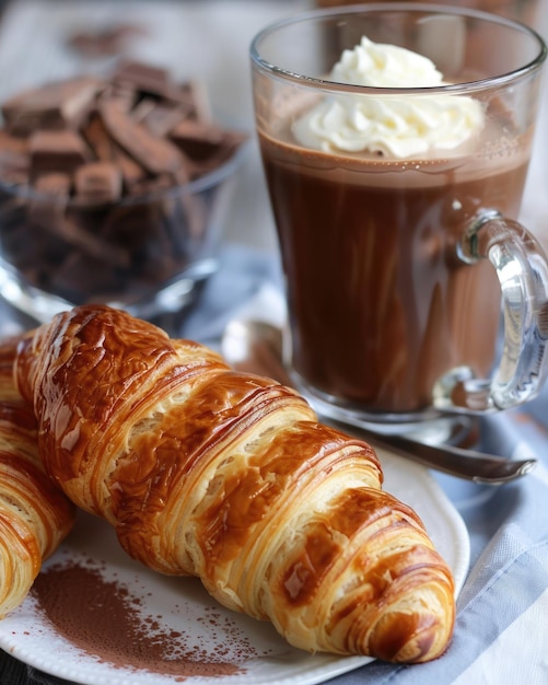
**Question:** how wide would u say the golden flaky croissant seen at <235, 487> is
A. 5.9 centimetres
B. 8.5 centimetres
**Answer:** A. 5.9 centimetres

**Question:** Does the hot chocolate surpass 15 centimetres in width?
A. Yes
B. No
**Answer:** B. No

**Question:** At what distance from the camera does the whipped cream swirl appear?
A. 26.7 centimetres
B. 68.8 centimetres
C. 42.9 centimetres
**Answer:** C. 42.9 centimetres

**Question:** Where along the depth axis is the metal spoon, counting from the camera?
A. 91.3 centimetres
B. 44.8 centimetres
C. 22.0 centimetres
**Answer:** B. 44.8 centimetres

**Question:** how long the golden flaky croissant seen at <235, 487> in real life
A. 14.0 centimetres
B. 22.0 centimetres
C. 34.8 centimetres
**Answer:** A. 14.0 centimetres

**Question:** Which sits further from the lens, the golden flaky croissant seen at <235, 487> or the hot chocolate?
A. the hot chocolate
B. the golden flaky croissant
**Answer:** A. the hot chocolate

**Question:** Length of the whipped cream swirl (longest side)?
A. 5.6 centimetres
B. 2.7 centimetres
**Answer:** A. 5.6 centimetres

